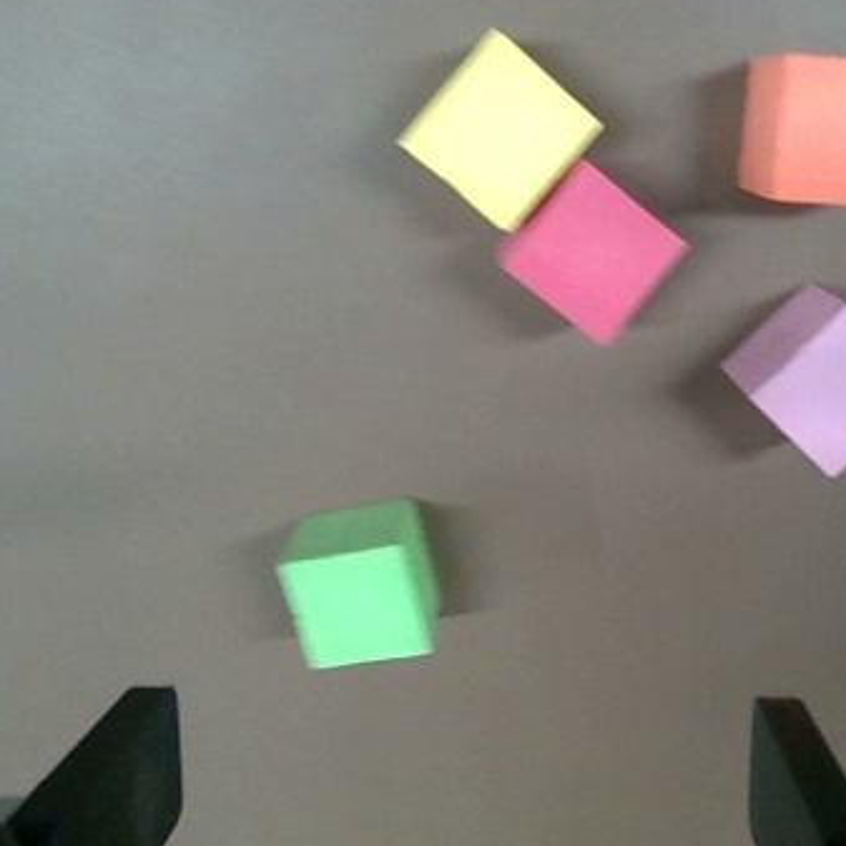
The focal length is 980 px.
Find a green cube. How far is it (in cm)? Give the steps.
Position in the image: (362, 581)
Edge pixels: (344, 509), (375, 662)
Size in pixels = sqrt((375 - 344)**2 + (662 - 509)**2) = 156 px
Physical size ~ 8.1 cm
Depth = focal length * physical size / size in pixels = 980 * 8.1 / 156 = 50.9 cm
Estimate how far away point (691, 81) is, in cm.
47.1
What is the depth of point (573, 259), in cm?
43.1
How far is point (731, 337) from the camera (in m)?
0.51
